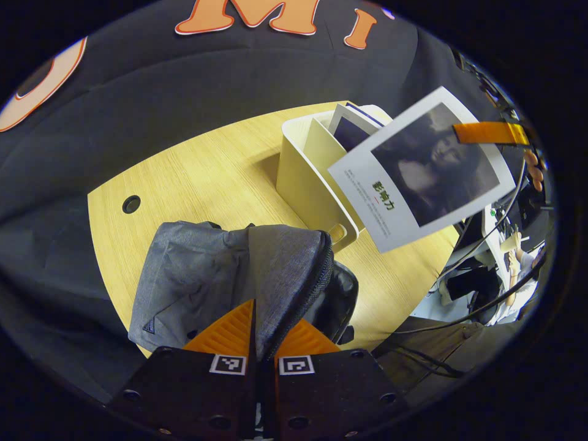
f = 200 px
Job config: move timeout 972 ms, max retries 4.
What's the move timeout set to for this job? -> The move timeout is set to 972 ms.
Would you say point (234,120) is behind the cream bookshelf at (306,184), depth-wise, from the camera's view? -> Yes
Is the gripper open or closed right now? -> It looks slightly open, with a narrow gap between the orange fingertips.
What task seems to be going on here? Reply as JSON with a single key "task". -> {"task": "handling the dark grey bag, possibly to grasp or open it"}
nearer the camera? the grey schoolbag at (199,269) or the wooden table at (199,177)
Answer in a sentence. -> In the comparison between the grey schoolbag at (199,269) and the wooden table at (199,177), the closer to the camera is the grey schoolbag.
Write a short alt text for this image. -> Fisheye view from a gripper over a light wooden table with a dark grey bag, a cream holder and a book with a portrait on its cover.
